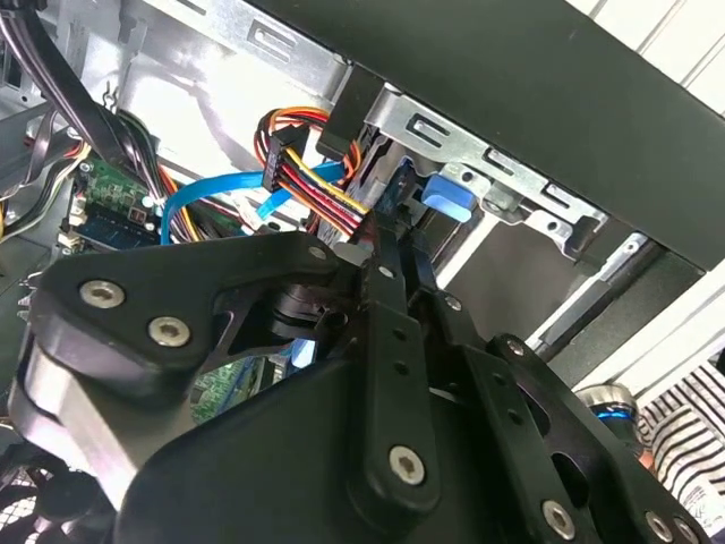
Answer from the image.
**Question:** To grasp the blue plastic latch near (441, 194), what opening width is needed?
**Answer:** about 10 millimeters

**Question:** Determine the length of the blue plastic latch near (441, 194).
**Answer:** about 16 millimeters

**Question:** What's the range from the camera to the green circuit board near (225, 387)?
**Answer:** about 403 millimeters

